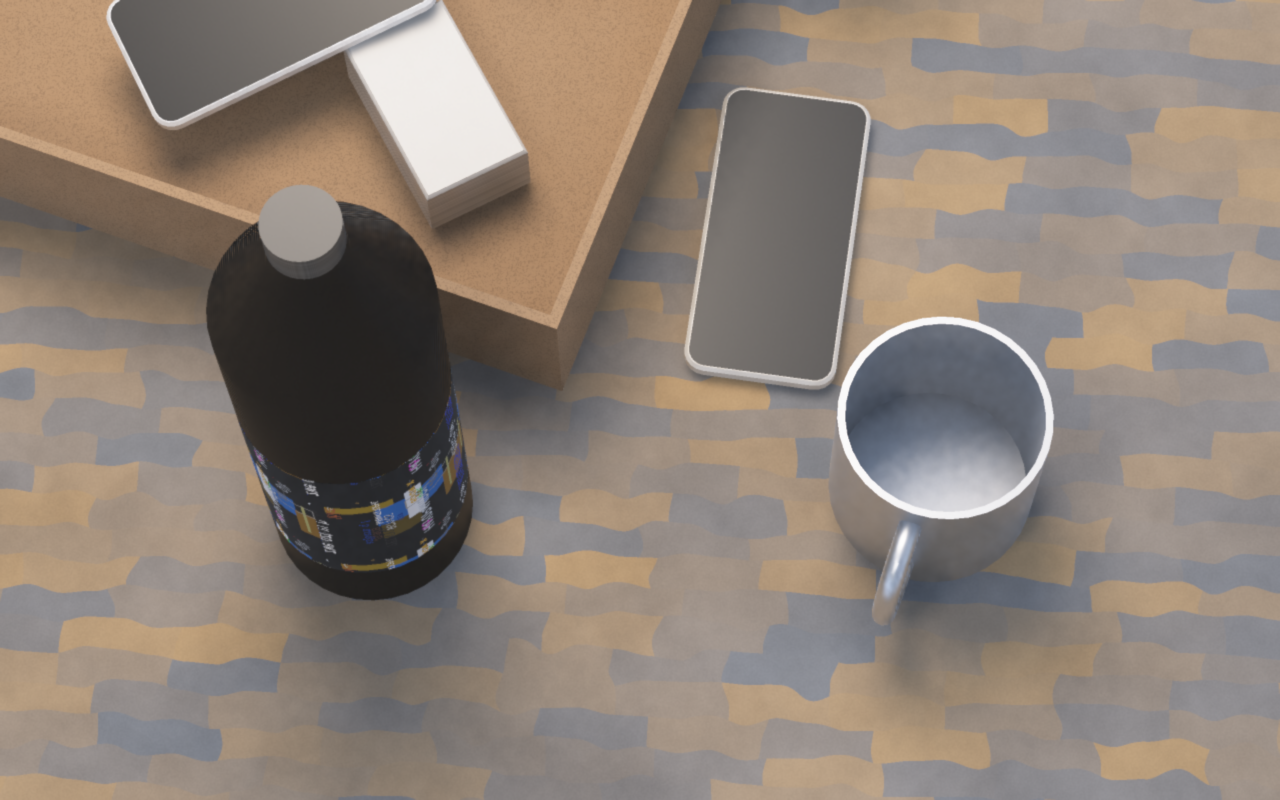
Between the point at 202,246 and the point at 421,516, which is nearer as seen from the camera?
the point at 421,516

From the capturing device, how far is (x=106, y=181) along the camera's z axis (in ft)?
4.757

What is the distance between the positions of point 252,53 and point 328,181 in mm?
69

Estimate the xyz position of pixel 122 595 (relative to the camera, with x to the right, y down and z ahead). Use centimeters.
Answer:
(-22.8, 8.6, 145.2)

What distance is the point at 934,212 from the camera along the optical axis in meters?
1.513

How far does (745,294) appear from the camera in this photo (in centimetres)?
149.1

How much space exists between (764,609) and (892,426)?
10.2 cm

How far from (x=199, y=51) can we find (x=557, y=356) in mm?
221

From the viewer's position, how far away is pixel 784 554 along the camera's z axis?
1456 mm

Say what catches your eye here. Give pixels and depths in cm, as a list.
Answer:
- bottle (344, 392): 122.6 cm
- block (438, 115): 149.1 cm

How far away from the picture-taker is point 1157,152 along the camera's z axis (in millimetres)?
1523

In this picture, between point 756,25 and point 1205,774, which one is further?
point 756,25

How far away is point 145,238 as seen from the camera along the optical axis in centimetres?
150.0

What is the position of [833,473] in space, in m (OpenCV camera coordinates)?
(0.084, 0.032, 1.433)

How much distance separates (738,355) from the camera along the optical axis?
1.480m

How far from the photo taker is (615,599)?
1.449 meters

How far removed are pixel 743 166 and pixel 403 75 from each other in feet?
0.527
